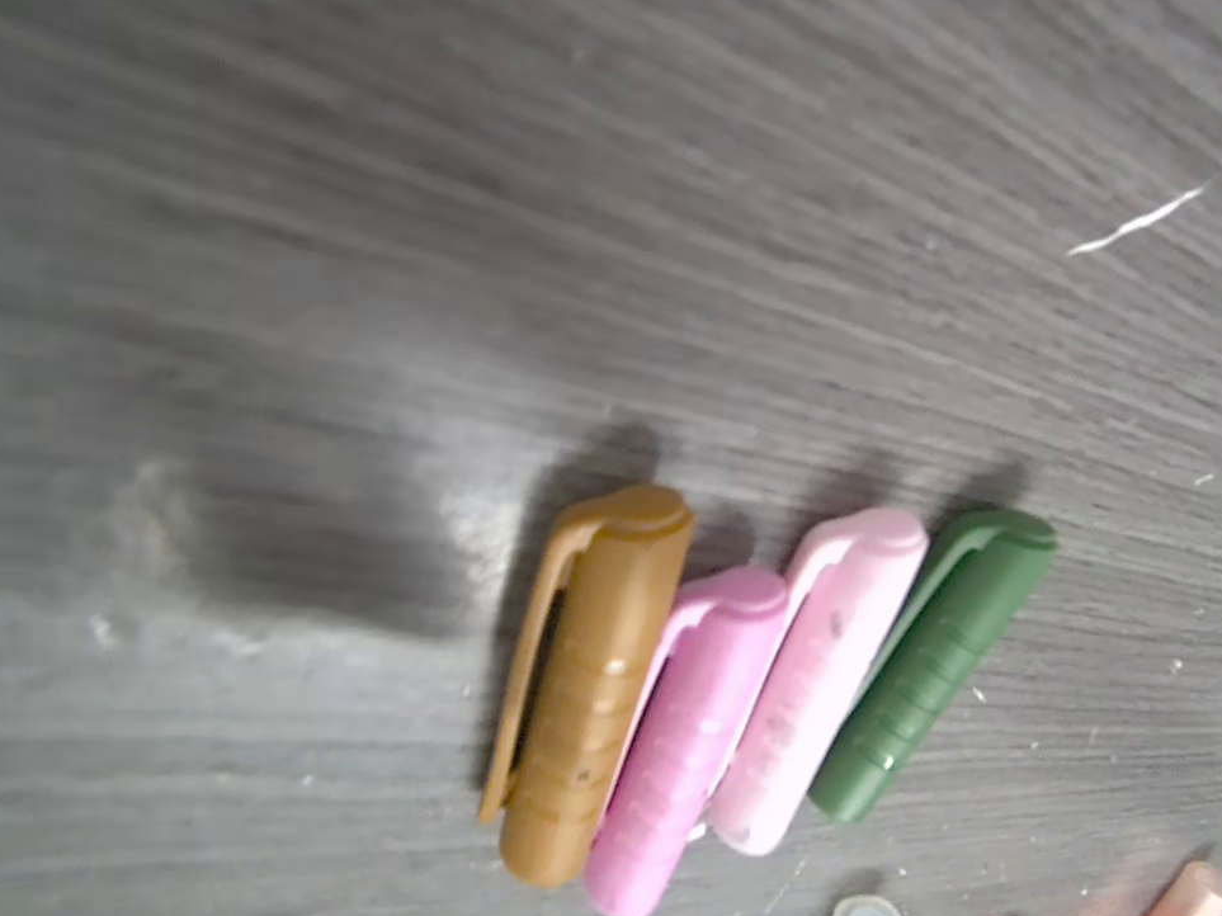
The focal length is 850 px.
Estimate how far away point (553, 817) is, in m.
0.116
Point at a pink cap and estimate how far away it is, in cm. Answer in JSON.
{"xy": [1194, 906], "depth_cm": 26.3}
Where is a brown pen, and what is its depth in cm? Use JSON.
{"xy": [619, 542], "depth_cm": 10.0}
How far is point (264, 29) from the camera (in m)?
0.071
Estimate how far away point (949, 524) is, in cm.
13.6
